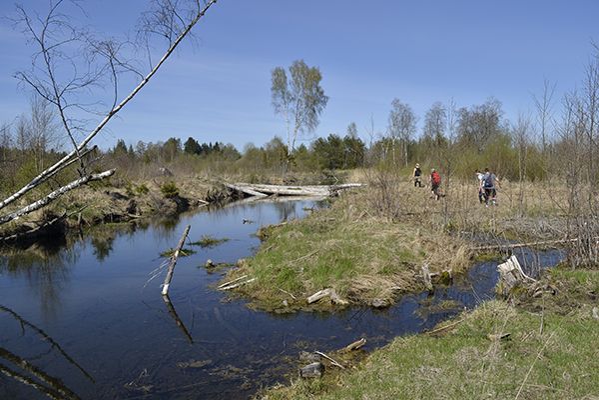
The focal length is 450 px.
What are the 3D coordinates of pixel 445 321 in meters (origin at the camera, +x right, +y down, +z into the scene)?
(2.43, 2.02, 7.50)

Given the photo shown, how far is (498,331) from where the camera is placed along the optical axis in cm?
587

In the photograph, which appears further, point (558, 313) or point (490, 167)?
point (490, 167)

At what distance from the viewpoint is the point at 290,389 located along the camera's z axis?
5.55 metres

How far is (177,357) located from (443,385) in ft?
13.7

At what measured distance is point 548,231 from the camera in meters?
12.8

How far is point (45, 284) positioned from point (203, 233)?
766 centimetres

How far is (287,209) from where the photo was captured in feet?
88.6

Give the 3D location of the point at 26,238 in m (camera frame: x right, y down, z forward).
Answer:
(-10.25, 1.44, 16.92)

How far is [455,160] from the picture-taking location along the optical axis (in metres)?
16.0

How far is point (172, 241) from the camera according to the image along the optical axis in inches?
657

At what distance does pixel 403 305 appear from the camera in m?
9.05

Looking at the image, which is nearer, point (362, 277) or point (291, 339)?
point (291, 339)

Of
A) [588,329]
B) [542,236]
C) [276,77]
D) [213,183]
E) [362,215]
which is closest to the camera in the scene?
[588,329]

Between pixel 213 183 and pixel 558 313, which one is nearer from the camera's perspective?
pixel 558 313

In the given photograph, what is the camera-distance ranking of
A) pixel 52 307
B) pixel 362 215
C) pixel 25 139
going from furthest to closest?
1. pixel 25 139
2. pixel 362 215
3. pixel 52 307

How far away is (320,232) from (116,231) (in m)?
10.4

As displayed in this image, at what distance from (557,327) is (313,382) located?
10.8 ft

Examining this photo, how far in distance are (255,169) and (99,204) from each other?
77.0ft

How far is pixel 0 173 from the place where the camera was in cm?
1805

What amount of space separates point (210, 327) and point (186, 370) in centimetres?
170

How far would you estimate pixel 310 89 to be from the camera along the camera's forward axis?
4897cm

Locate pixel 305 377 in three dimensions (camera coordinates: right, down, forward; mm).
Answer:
(85, 2310, 5879)
